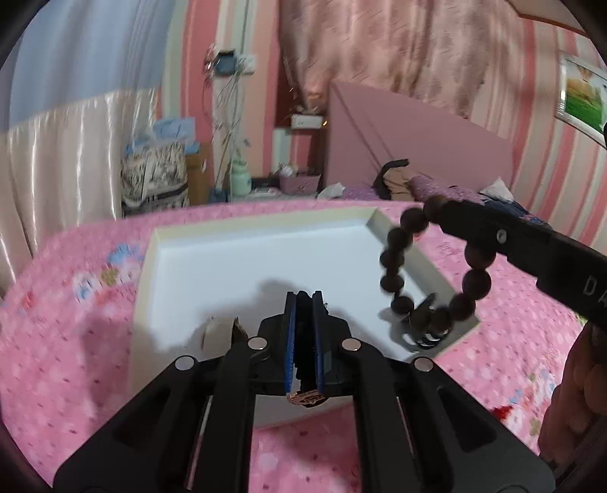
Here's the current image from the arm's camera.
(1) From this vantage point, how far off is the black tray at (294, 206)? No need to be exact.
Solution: not in the image
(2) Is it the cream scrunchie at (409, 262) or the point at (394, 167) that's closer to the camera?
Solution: no cream scrunchie visible
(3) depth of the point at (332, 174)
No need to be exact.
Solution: 1127mm
